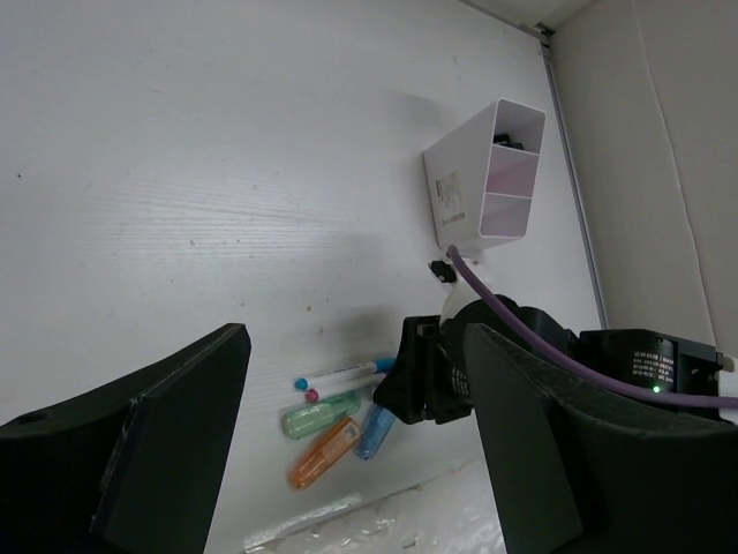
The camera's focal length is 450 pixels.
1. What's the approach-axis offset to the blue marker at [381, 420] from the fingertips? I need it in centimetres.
10.4 cm ahead.
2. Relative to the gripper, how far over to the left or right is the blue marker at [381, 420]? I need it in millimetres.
Best guess: 16 mm to the right.
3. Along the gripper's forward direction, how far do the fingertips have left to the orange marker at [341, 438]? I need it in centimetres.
Around 8.0 cm to go.
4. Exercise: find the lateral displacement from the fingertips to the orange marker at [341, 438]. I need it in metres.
Probably 0.024 m to the left.
